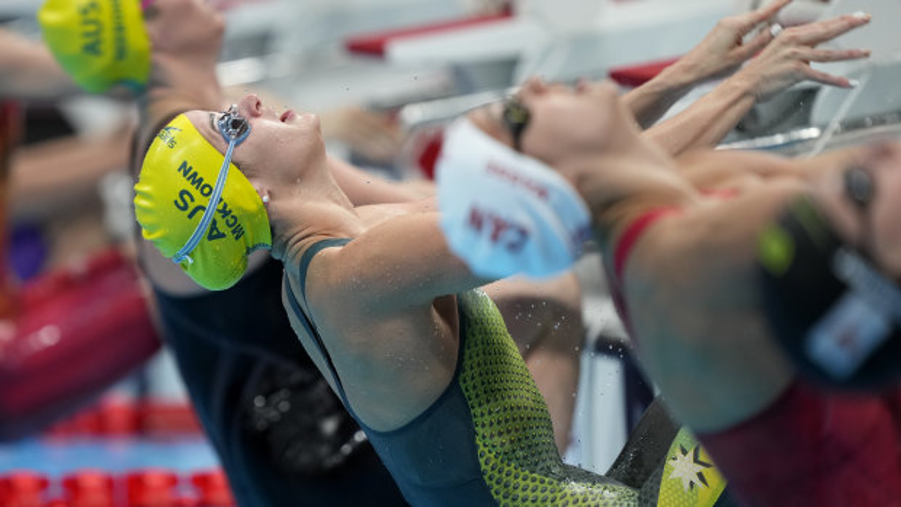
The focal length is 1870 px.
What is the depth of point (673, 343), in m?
1.943
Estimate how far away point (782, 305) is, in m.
1.851
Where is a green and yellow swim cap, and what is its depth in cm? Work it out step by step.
Location: (188, 202)
Endpoints: (157, 134), (240, 278)
Size in pixels = √((240 − 157)² + (278 − 134)²) = 166 px
True size ≈ 22.4 cm
Distance = focal length × true size ÷ size in pixels = 1870 × 22.4 ÷ 166 = 252.3 cm
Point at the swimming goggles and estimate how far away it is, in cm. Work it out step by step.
Location: (233, 137)
Endpoints: (188, 262), (237, 106)
Size in pixels = √((237 − 188)² + (262 − 106)²) = 164 px
True size ≈ 21.9 cm
Distance = focal length × true size ÷ size in pixels = 1870 × 21.9 ÷ 164 = 249.7 cm
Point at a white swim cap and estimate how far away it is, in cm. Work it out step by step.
Location: (506, 208)
Endpoints: (442, 151), (571, 265)
Size in pixels = √((571 − 442)² + (265 − 151)²) = 172 px
True size ≈ 17.9 cm
Distance = focal length × true size ÷ size in pixels = 1870 × 17.9 ÷ 172 = 194.6 cm
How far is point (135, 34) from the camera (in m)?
3.216
